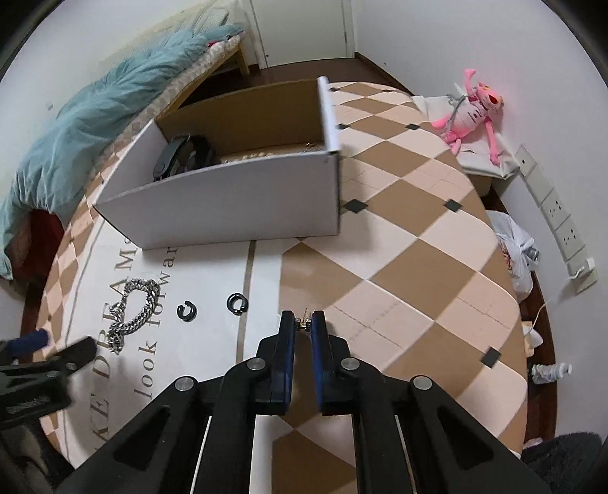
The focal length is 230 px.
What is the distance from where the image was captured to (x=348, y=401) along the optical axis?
2.55 inches

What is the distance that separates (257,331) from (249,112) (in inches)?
7.41

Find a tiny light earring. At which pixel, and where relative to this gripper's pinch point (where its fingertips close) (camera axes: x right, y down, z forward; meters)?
(303, 321), offset (-0.001, 0.000, 0.004)

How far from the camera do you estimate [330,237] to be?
16.1 centimetres

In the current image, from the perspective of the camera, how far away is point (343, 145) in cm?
21.0

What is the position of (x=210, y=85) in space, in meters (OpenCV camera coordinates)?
(-0.865, -1.633, 1.647)

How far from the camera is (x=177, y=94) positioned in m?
0.61

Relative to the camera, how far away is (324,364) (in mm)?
80

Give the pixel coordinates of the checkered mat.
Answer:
[399, 236]

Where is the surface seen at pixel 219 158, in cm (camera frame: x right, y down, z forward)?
(-8.8, -10.6, 22.2)

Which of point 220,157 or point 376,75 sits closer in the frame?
point 220,157

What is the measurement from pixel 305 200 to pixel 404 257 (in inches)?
2.97

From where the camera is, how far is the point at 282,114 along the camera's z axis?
0.615 ft

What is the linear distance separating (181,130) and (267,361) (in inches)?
9.18

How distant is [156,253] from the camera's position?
0.18m

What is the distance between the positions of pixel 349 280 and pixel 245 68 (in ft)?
7.76

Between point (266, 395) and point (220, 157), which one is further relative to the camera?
point (220, 157)

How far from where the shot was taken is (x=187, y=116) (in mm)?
181

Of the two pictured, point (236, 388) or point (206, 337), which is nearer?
point (236, 388)
